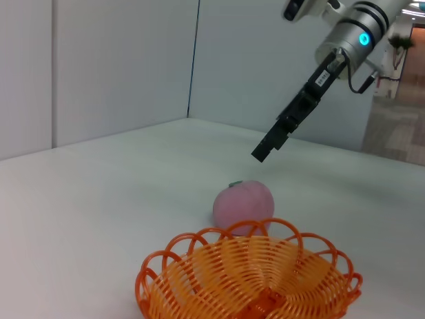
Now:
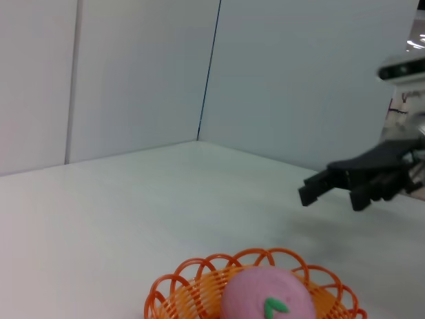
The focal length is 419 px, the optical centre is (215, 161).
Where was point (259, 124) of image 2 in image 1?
[248, 97]
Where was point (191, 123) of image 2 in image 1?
[180, 100]
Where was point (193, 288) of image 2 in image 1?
[186, 263]
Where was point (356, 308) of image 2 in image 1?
[351, 272]
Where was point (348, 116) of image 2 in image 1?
[337, 83]
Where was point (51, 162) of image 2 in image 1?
[37, 147]
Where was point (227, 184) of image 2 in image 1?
[219, 159]
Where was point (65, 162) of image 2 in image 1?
[52, 146]
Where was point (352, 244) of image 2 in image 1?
[346, 211]
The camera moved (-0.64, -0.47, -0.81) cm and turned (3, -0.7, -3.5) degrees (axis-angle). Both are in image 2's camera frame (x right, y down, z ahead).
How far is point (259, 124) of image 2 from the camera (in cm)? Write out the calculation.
In image 1: (248, 97)
Lens distortion: small
Without the rotation = (248, 97) rotated by (-3, 0.7, 3.5) degrees = (256, 121)
Shift in x = 256 - 259 = -3 px, too small to triangulate
Depth ≈ 85.4 cm
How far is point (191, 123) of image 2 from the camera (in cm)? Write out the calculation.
In image 1: (180, 100)
Lens distortion: small
Without the rotation = (180, 100) rotated by (-3, 0.7, 3.5) degrees = (188, 120)
Shift in x = 188 - 191 = -3 px, too small to triangulate
Depth ≈ 86.2 cm
